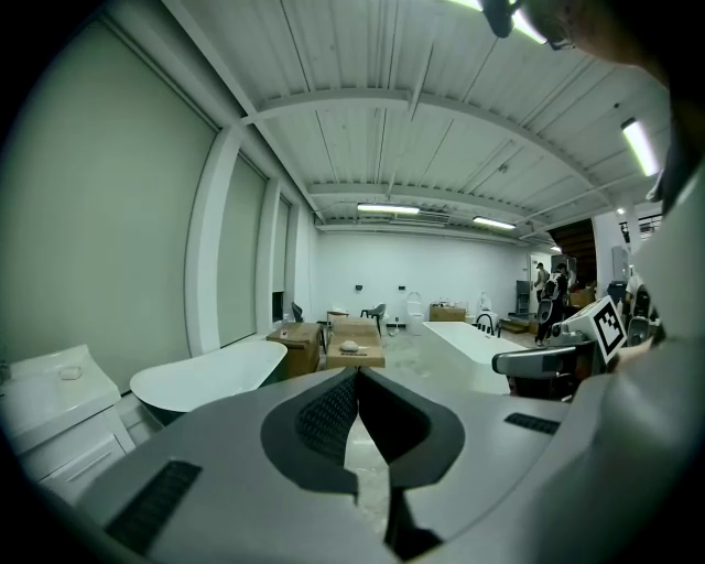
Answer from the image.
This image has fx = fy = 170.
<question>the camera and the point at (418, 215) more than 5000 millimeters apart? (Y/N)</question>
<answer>N</answer>
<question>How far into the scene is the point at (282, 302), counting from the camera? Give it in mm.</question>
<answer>2965 millimeters</answer>
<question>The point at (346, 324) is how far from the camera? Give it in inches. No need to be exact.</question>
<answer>78 inches</answer>
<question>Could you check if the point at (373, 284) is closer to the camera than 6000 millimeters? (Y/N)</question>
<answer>Y</answer>
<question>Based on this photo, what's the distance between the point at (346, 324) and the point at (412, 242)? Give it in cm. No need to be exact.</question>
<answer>332 centimeters</answer>
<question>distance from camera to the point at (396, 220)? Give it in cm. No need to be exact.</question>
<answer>379 centimeters</answer>
